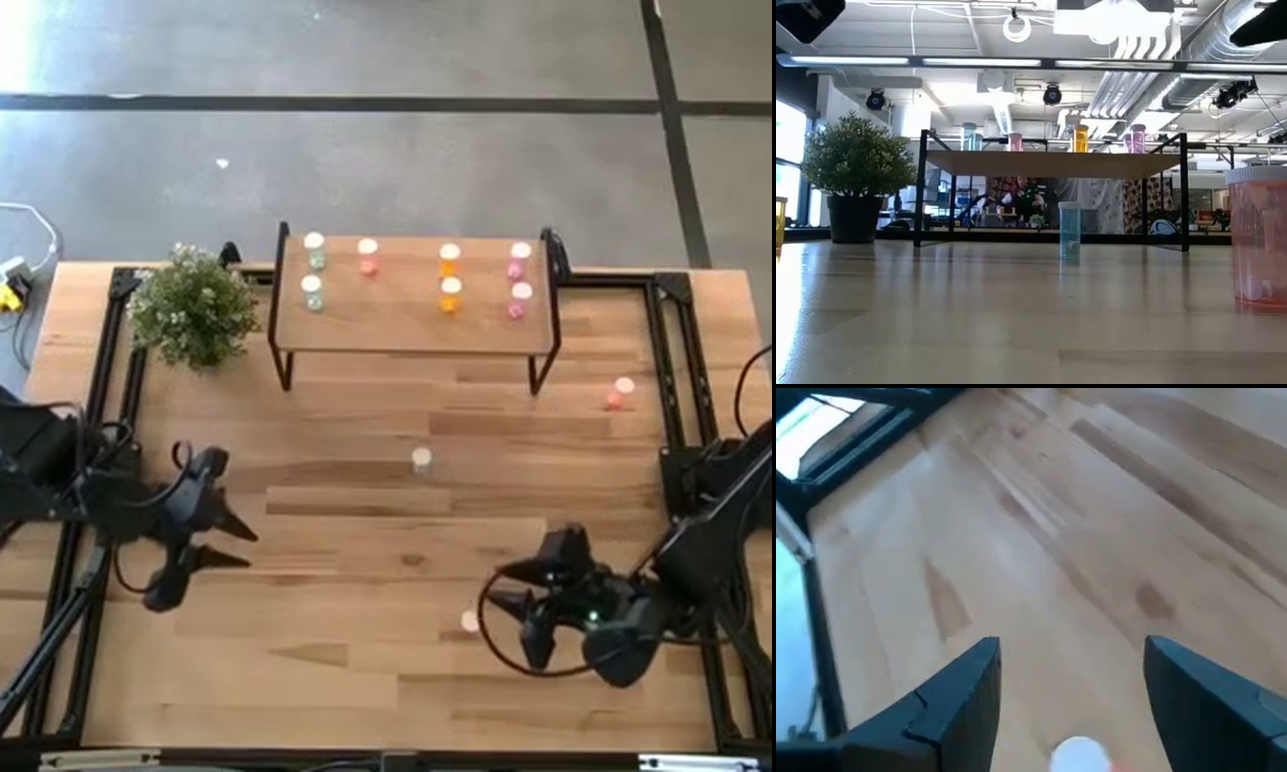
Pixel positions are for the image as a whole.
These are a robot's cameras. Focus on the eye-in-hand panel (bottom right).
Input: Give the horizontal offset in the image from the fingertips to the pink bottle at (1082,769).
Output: Right 10 mm
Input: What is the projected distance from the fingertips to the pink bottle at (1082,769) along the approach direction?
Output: About 56 mm
